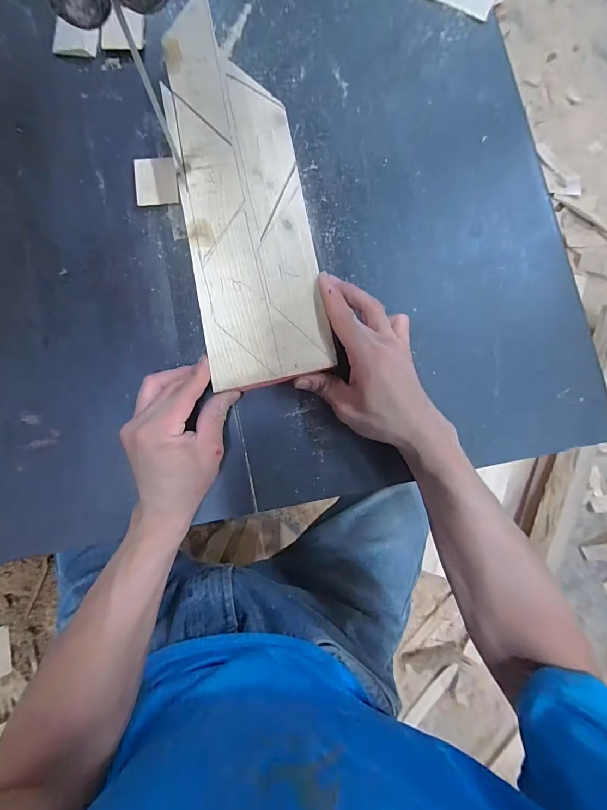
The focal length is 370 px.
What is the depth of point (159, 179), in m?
0.372
